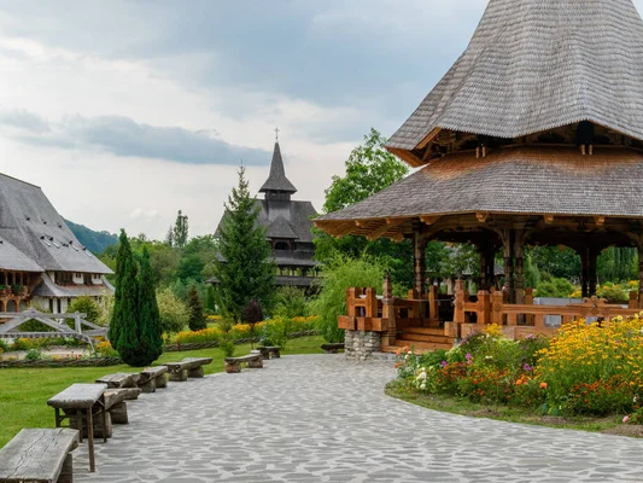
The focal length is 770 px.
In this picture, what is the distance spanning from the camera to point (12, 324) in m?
28.9

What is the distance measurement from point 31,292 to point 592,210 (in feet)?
125

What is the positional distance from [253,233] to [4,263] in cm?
1381

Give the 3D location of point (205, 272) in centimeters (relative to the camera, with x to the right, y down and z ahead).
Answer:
(-1066, 283, 7099)

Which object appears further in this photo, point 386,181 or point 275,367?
point 386,181

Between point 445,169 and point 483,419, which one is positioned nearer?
point 483,419

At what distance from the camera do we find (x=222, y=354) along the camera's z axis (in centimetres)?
2348

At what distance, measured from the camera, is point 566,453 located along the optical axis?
7.99m

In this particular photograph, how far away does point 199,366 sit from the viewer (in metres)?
15.9

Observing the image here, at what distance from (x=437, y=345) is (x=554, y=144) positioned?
230 inches

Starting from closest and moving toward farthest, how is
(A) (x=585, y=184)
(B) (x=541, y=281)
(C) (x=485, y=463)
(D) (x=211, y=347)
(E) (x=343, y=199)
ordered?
(C) (x=485, y=463)
(A) (x=585, y=184)
(D) (x=211, y=347)
(E) (x=343, y=199)
(B) (x=541, y=281)

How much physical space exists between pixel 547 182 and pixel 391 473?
1190cm

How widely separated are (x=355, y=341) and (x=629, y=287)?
2395 cm

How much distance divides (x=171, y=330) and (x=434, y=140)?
13.5 meters

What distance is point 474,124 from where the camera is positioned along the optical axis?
18.8 m

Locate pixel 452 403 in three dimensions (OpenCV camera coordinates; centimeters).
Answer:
(198, 244, 1159)

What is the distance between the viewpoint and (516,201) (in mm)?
16800

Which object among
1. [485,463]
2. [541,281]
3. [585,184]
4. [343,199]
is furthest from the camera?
[541,281]

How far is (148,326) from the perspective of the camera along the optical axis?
18.7 metres

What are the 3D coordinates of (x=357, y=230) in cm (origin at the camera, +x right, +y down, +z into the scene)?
(102, -32, 2178)

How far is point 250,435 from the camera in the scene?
30.4 feet

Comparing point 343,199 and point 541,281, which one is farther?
point 541,281

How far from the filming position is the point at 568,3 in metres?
21.3
